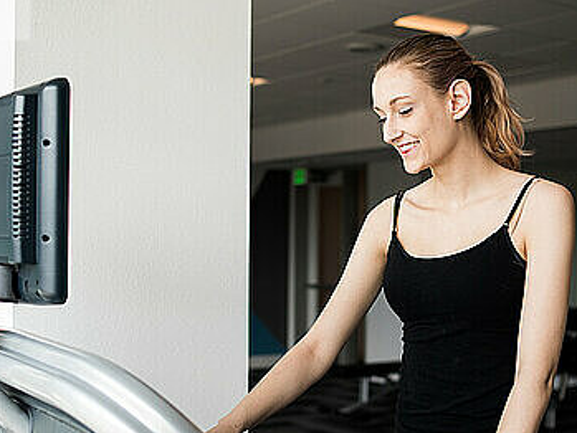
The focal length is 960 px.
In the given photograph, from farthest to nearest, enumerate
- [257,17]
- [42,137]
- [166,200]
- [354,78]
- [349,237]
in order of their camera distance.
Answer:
[349,237] > [354,78] > [257,17] > [166,200] > [42,137]

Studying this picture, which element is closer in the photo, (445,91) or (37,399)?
(37,399)

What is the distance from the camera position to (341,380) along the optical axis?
369 inches

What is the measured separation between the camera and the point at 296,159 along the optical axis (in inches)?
371

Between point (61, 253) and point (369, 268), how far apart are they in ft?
2.68

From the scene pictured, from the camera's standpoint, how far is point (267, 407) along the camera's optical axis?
1.54 m

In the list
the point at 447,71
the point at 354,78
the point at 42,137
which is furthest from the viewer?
the point at 354,78

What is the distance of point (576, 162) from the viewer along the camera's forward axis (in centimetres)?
901

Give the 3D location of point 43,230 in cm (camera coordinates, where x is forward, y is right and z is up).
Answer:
(94, -24, -1)

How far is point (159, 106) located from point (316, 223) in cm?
936

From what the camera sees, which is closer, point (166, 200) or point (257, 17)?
point (166, 200)

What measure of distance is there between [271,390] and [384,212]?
14.6 inches

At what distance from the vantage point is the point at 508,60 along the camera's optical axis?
236 inches

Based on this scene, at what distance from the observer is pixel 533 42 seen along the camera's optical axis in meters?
5.50

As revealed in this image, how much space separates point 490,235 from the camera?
148cm

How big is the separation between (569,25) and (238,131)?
363cm

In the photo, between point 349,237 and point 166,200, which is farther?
point 349,237

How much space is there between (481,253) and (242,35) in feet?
2.42

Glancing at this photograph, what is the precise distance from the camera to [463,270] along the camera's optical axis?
1.49 m

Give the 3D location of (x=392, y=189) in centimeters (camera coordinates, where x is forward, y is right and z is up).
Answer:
(950, 103, 27)

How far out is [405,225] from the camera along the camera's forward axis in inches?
64.2

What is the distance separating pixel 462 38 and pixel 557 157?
3.50m

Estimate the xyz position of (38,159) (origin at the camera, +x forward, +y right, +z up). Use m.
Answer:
(0.94, -0.24, 0.06)
